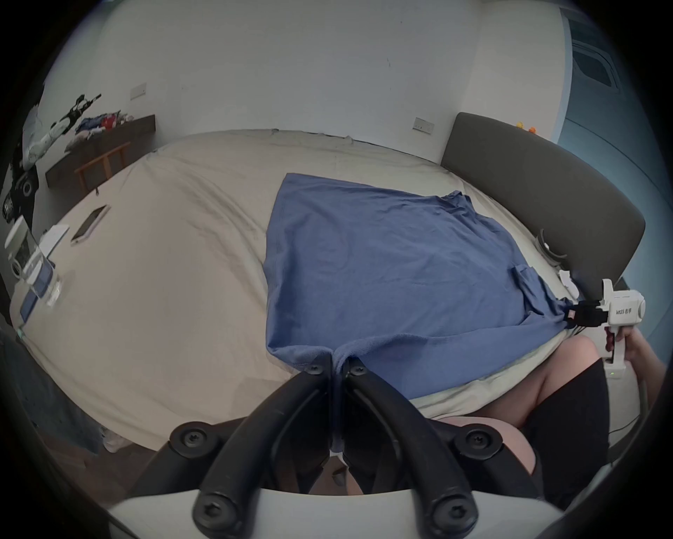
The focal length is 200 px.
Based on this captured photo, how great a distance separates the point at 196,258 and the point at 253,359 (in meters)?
0.160

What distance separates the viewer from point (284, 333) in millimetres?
171

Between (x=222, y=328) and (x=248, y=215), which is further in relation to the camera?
(x=248, y=215)

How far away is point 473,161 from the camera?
1.007 metres

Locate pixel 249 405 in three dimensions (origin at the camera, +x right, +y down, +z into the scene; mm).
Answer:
(-70, 109, 128)

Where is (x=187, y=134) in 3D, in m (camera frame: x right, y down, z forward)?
(-1.058, -0.959, 0.922)

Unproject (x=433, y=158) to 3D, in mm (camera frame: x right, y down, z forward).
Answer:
(783, -908, 1327)

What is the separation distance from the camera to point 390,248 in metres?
0.290

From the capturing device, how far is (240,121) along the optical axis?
98.0 centimetres

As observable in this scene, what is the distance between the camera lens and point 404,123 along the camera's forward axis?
44.57 inches

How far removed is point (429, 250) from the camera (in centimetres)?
30.5

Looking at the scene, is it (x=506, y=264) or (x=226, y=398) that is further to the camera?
(x=506, y=264)

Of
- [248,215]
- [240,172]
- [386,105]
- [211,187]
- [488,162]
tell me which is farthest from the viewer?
[386,105]

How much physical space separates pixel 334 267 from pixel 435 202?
41.5 cm

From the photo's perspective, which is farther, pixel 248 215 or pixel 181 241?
pixel 248 215

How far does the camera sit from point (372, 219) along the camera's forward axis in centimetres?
34.9

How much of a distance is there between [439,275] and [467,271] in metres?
0.070

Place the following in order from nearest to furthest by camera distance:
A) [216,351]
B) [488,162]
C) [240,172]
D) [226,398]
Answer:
[226,398] < [216,351] < [240,172] < [488,162]

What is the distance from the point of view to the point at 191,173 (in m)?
0.414

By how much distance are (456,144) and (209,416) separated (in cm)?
177.3

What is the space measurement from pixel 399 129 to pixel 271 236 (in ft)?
4.689

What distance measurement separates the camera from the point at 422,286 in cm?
24.4

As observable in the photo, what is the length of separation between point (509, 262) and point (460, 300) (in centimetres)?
23.7
